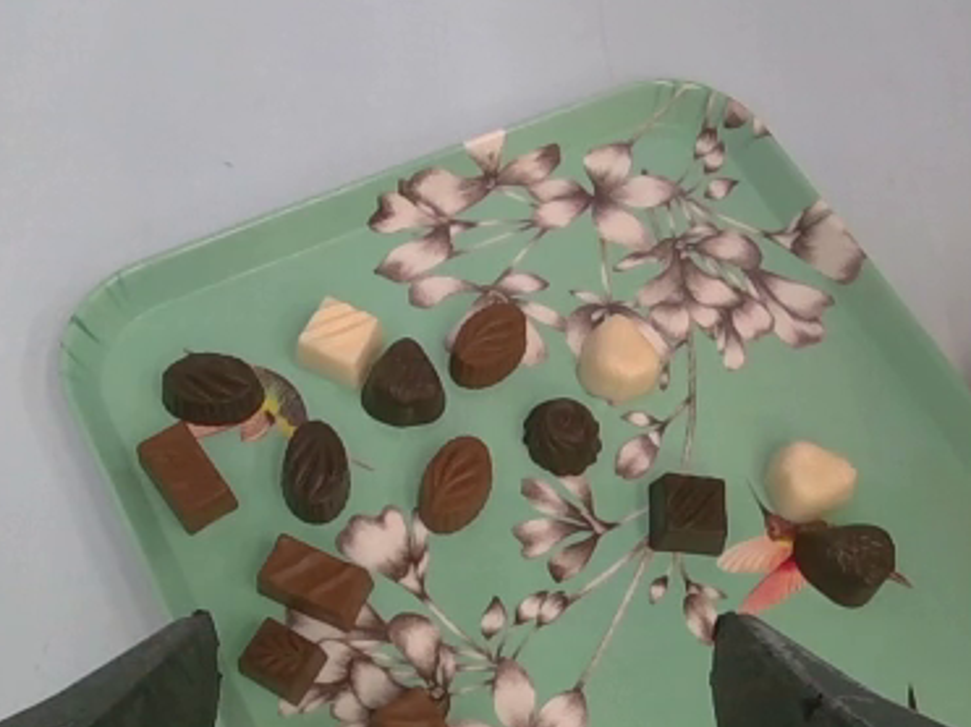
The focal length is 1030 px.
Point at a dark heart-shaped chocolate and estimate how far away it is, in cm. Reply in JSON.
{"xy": [846, 563], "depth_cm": 36.0}
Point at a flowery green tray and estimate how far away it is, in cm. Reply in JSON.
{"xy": [650, 202], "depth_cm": 43.2}
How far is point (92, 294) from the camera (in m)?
0.369
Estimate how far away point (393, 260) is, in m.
0.407
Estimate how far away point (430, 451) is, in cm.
37.5
